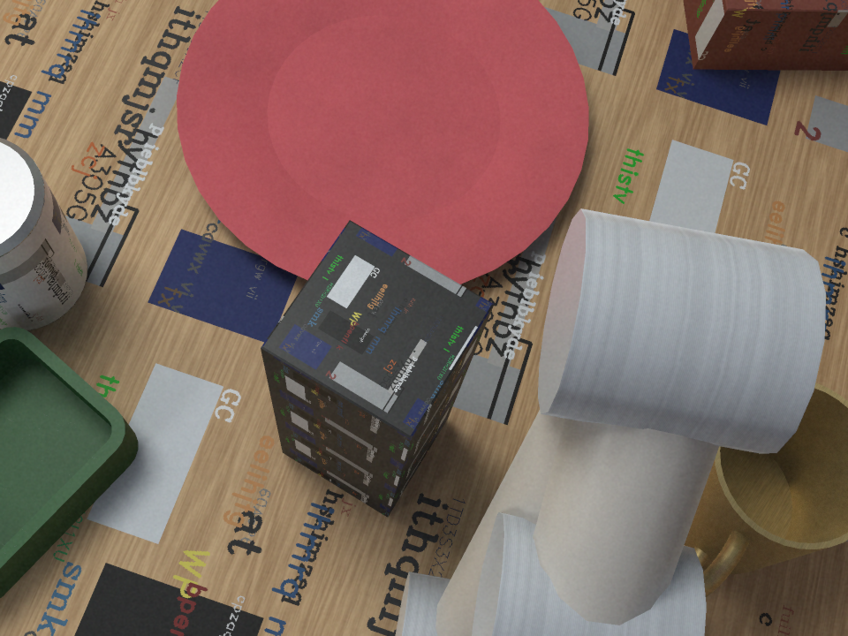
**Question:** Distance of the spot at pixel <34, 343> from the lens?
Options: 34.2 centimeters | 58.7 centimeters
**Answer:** 58.7 centimeters

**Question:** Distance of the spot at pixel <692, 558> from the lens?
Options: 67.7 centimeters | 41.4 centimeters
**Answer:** 41.4 centimeters

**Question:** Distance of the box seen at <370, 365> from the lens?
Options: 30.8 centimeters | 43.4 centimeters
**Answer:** 43.4 centimeters

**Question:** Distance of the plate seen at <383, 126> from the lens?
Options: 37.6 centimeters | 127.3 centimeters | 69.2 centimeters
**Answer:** 69.2 centimeters

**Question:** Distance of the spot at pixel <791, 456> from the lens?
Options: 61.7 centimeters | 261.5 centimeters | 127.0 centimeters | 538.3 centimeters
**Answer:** 61.7 centimeters

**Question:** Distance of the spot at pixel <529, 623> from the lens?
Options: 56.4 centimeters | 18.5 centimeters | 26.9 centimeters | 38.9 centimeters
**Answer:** 38.9 centimeters

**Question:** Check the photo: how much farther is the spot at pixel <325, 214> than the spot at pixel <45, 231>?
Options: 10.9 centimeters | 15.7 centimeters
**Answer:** 10.9 centimeters

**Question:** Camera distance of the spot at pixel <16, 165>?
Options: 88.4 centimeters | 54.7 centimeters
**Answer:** 54.7 centimeters

